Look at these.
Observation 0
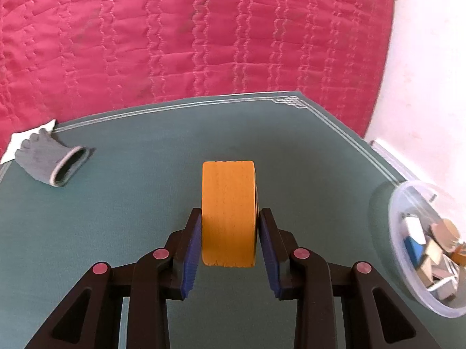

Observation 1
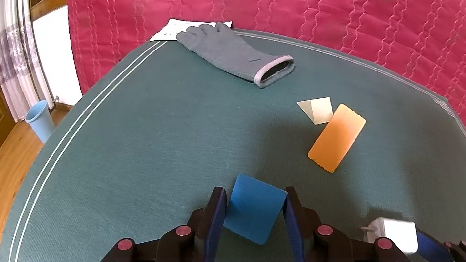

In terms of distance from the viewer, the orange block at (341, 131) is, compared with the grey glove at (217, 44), closer.
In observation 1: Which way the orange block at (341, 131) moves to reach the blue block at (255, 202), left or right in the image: left.
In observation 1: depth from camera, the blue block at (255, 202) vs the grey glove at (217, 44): closer
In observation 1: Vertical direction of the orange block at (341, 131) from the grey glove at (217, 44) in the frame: down
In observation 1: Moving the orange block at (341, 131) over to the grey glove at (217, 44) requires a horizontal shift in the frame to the left.
